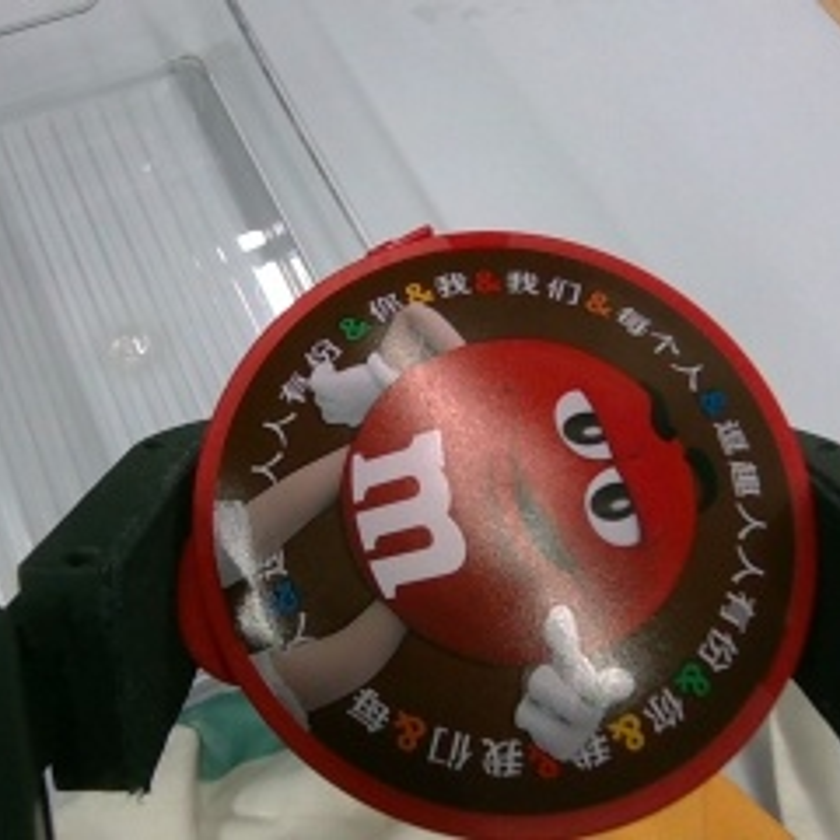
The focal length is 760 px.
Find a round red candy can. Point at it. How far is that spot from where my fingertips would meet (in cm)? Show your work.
Where the fingertips would meet: pixel (475, 463), depth ~ 11.2 cm
Round red candy can: pixel (498, 579), depth ~ 7.9 cm
Forward = object depth - fingertip depth = 7.9 - 11.2 = -3.3 cm
Right of the fingertips ~ 0.0 cm
Down from the fingertips ~ 1.0 cm
Distance = sqrt(forward**2 + right**2 + down**2) = sqrt((-3.3)**2 + 0.0**2 + 1.0**2) = 3.4 cm
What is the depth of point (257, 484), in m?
0.081
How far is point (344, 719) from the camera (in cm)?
7.5
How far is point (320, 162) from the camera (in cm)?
31.8
